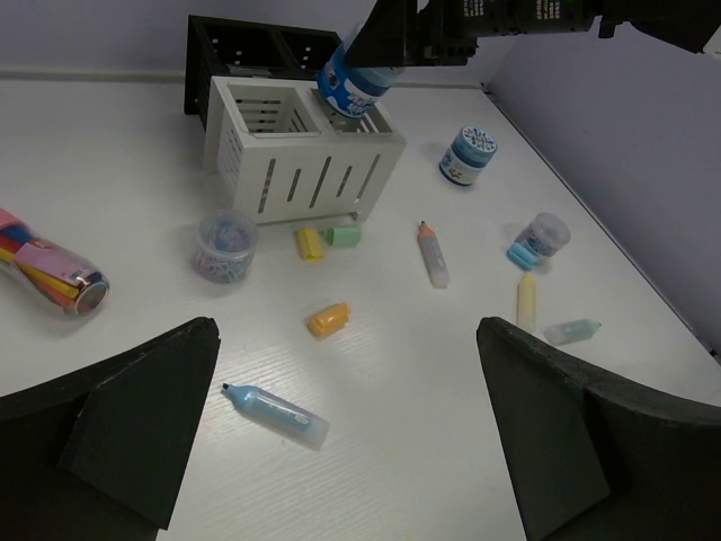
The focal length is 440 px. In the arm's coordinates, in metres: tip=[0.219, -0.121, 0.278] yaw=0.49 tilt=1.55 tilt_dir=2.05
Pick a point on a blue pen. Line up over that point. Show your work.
Blue pen: at (266, 408)
Going straight down, the gripper lands at: (243, 493)
Offset right in the picture ≈ 0.008 m
Offset up in the picture ≈ 0.067 m
Picture right, in the arm's axes = (cos(yaw), sin(yaw)) = (cos(0.49), sin(0.49)) = (0.882, 0.471)
Picture up, in the arm's axes = (-sin(yaw), cos(yaw)) = (-0.471, 0.882)
Move = offset right × picture right + offset up × picture up = 0.008 × (0.882, 0.471) + 0.067 × (-0.471, 0.882) = (-0.025, 0.063) m
New position = tip + move = (0.219, -0.121) + (-0.025, 0.063) = (0.194, -0.058) m
Distance to move = √((-0.025)² + 0.063²) = 0.068 m
Lined up to begin with (within 0.02 m)? 0.068 ≥ 0.02, so no
